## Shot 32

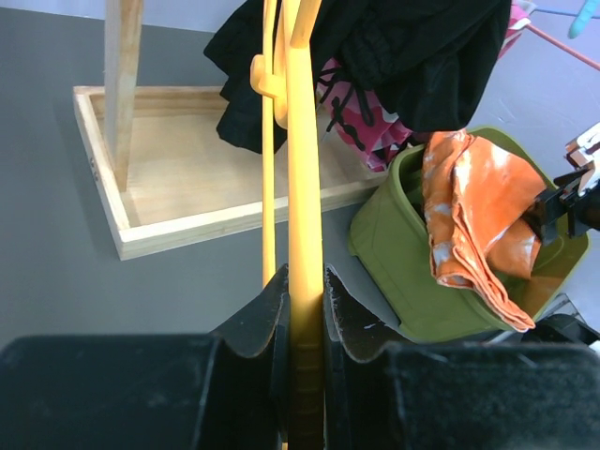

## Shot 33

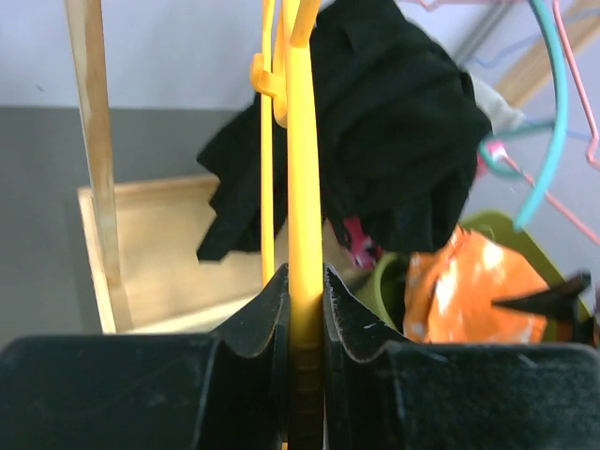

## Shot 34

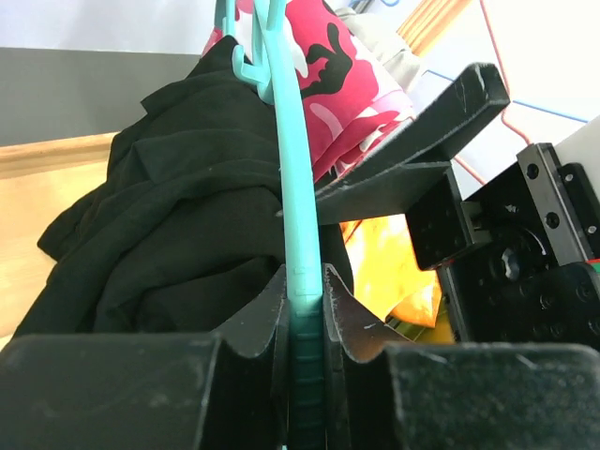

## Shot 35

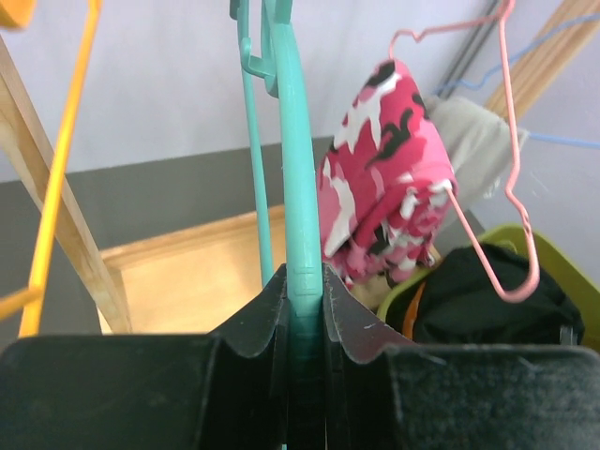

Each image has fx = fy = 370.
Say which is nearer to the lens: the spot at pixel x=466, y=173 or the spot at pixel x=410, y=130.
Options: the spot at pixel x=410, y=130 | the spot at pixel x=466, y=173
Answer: the spot at pixel x=410, y=130
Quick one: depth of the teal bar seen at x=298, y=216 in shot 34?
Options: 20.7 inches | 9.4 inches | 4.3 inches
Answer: 4.3 inches
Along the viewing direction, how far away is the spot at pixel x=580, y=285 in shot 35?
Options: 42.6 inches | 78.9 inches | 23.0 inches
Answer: 23.0 inches
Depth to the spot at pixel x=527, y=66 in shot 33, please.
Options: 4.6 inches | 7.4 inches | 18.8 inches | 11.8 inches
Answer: 18.8 inches
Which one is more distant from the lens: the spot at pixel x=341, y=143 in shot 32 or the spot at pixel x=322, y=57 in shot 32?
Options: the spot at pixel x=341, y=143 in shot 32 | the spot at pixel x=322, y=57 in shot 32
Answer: the spot at pixel x=341, y=143 in shot 32
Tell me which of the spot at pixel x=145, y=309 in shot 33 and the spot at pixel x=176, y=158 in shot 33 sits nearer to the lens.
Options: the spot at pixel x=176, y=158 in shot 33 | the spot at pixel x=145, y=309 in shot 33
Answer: the spot at pixel x=145, y=309 in shot 33
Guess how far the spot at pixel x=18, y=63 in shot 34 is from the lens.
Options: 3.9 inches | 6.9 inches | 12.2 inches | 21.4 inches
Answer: 21.4 inches
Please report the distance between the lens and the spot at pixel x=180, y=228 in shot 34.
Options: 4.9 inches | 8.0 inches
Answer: 8.0 inches
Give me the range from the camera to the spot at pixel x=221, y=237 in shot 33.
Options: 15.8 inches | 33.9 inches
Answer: 15.8 inches
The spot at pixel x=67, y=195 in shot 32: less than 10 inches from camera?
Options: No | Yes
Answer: No
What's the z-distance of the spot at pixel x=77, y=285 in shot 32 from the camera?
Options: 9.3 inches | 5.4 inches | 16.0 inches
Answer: 16.0 inches
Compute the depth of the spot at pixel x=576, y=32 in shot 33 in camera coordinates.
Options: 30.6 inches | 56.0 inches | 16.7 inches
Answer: 16.7 inches
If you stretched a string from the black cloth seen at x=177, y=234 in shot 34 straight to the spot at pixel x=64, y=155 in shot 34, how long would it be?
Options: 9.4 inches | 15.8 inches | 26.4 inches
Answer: 15.8 inches
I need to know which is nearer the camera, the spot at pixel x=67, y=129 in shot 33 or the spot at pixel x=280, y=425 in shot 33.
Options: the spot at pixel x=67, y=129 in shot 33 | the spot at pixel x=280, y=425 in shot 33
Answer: the spot at pixel x=280, y=425 in shot 33
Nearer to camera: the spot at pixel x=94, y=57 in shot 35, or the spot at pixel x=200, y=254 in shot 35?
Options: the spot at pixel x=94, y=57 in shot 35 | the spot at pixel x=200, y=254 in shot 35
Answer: the spot at pixel x=94, y=57 in shot 35
